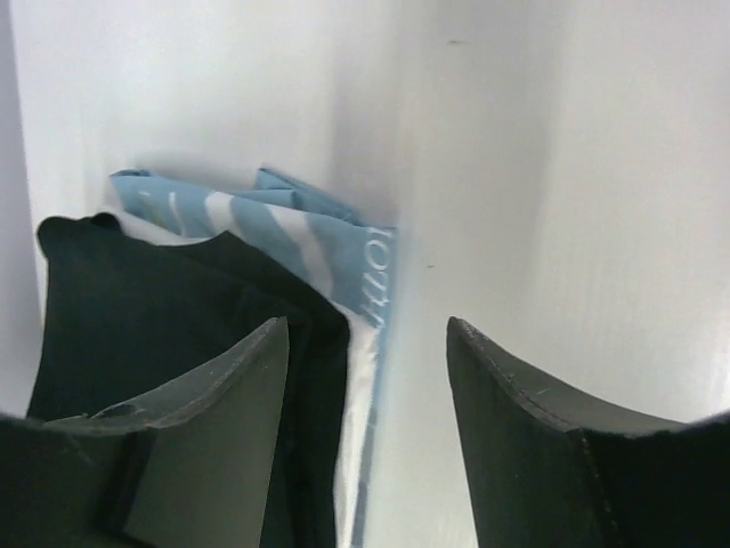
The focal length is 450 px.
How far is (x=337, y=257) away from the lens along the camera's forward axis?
24.2 cm

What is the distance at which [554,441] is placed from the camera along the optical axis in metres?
0.058

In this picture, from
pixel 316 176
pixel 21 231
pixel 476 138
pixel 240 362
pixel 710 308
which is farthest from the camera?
pixel 21 231

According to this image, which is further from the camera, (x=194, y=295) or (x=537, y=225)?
(x=194, y=295)

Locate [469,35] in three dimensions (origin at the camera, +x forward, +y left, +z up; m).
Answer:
(0.222, -0.048, 0.114)

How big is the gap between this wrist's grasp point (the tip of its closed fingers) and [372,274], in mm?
89

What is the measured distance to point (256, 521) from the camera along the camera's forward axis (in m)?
0.101

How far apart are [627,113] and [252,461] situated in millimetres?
198

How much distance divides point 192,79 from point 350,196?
15.7 cm

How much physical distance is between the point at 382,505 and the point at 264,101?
269 millimetres

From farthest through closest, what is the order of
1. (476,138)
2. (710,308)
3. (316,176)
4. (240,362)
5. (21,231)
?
1. (21,231)
2. (316,176)
3. (476,138)
4. (710,308)
5. (240,362)

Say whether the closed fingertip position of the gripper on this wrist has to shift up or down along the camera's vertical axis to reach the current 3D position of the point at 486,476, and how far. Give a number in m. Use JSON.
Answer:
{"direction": "down", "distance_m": 0.026}

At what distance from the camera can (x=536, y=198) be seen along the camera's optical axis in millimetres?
214

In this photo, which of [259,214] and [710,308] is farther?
[259,214]

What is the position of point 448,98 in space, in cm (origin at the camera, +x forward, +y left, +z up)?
(23.0, -4.0, 8.6)

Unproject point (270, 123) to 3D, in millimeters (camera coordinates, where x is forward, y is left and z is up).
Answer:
(287, 63, 91)

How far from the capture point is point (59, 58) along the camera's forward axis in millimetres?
401

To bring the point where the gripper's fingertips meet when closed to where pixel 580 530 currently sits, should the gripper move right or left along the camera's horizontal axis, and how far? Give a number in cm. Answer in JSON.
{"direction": "right", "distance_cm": 2.9}

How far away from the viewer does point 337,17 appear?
256 millimetres

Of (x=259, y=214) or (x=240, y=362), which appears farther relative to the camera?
(x=259, y=214)

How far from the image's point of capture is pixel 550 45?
20.5cm

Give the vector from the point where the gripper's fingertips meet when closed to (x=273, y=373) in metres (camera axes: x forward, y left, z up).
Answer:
(-0.032, 0.024, -0.011)

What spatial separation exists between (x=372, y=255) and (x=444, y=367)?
7.5 cm

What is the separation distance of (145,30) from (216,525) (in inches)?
14.55

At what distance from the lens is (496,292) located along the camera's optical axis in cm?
22.9

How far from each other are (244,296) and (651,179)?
0.203 meters

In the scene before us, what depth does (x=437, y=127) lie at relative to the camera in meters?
0.234
